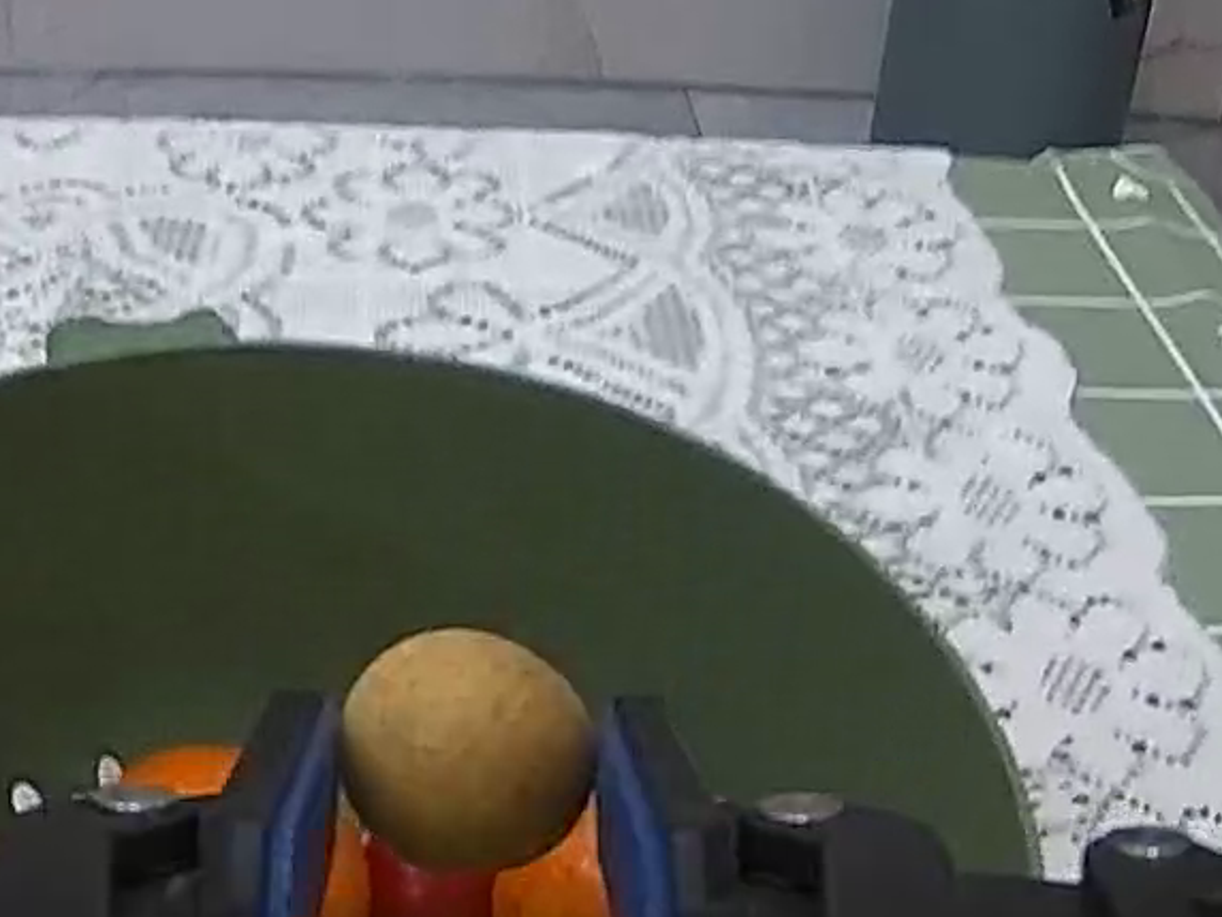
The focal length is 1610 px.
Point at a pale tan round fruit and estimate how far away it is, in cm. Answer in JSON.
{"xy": [466, 732], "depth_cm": 13.7}
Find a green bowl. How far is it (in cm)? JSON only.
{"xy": [86, 558], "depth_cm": 27.2}
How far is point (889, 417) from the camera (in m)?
0.408
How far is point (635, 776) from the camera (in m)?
0.119
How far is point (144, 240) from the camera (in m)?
0.470
